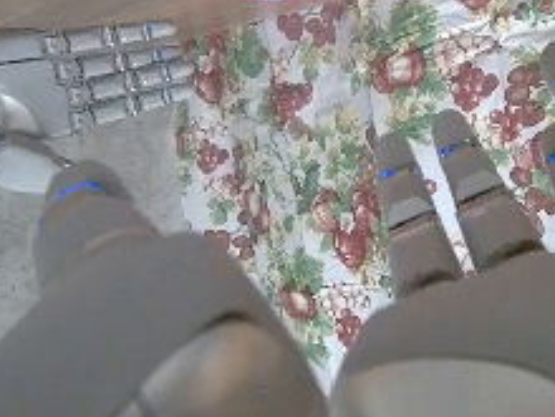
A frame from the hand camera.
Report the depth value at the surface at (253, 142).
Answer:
about 103 centimeters
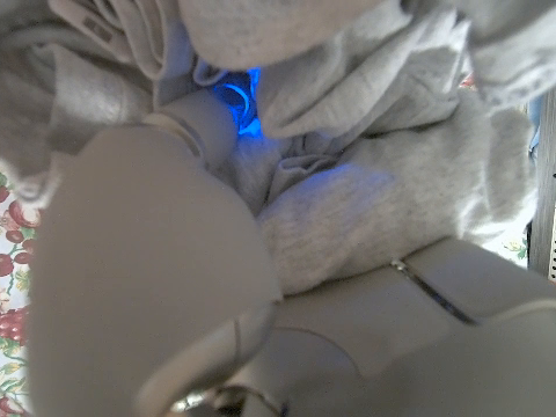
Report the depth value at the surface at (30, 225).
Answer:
about 42 centimeters
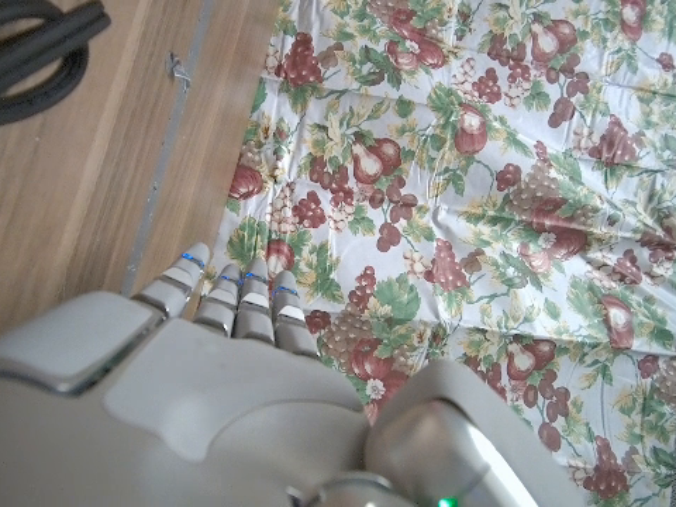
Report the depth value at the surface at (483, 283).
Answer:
about 56 centimeters
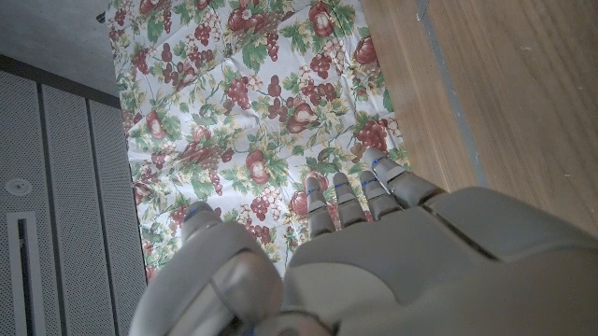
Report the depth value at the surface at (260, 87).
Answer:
about 60 centimeters
